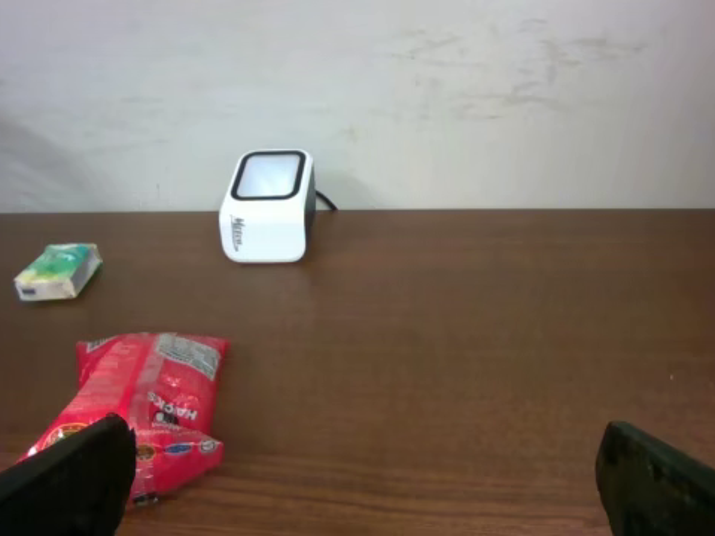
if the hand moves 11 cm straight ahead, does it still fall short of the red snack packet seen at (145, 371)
Yes.
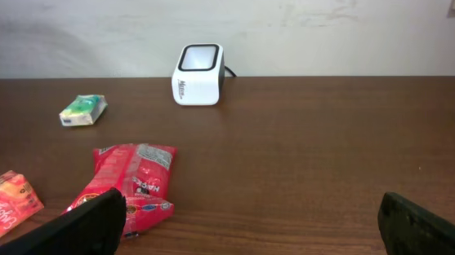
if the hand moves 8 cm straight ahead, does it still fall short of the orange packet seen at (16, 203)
Yes.
